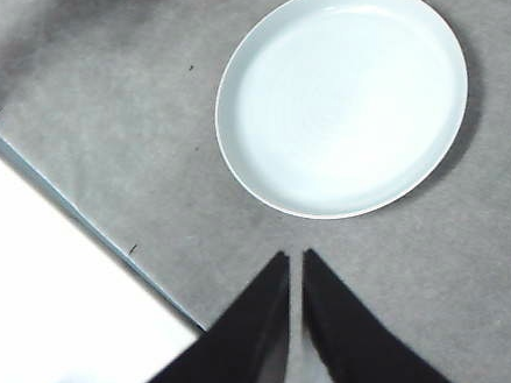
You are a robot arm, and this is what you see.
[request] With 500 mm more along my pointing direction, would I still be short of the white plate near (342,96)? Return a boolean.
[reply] False
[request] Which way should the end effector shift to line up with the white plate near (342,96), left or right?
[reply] Looks like right.
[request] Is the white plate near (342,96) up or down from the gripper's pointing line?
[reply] Shift down.
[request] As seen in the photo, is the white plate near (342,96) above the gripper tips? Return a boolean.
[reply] True.
